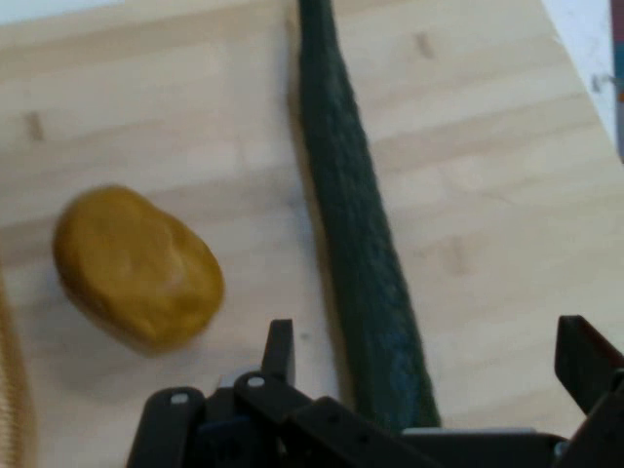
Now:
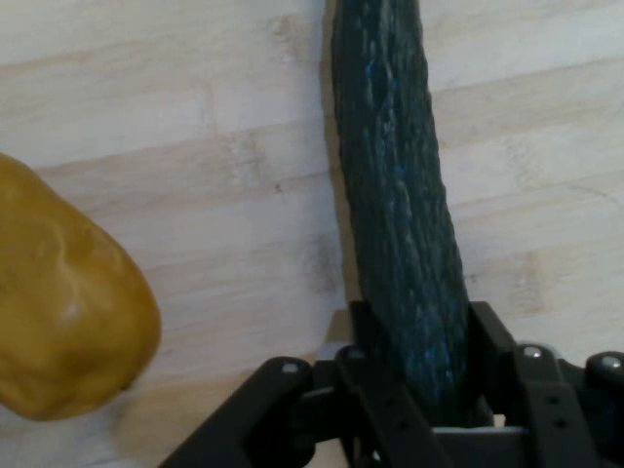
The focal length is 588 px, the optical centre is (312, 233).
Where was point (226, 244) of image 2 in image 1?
[259, 240]
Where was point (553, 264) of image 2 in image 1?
[471, 244]
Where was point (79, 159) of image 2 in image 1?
[158, 190]
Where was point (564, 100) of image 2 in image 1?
[474, 139]
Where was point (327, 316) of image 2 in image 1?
[327, 283]
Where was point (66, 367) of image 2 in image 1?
[177, 308]
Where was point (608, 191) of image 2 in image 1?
[505, 196]
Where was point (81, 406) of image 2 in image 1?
[183, 335]
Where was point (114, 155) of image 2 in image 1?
[181, 187]
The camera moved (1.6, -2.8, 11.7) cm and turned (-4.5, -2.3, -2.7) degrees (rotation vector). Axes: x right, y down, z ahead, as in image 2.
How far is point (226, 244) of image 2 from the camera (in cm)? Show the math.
In image 1: (259, 240)
Lens distortion: small
Without the rotation = (259, 240) rotated by (4.5, 2.3, 2.7) degrees = (283, 192)
Parallax in x = 283 - 226 = 57 px
Pixels from centre = 283 - 312 = -29 px
Depth = (focal length * move right - pixels from centre * move ahead) / parallax = (588 * 1.6 - (-29) * 11.7) / 57 = (940.8 - (-339.3)) / 57 = 1280.1 / 57 = 22.5 cm
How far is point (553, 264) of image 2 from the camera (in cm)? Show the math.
In image 1: (471, 244)
Lens distortion: small
Without the rotation = (471, 244) rotated by (4.5, 2.3, 2.7) degrees = (497, 206)
Parallax in y = 206 - 264 = -58 px
Pixels from centre = 206 - 233 = -27 px
Depth = (focal length * move down - pixels from centre * move ahead) / parallax = (588 * (-2.8) - (-27) * 11.7) / (-58) = (-1646.4 - (-315.9)) / (-58) = -1330.5 / (-58) = 22.9 cm
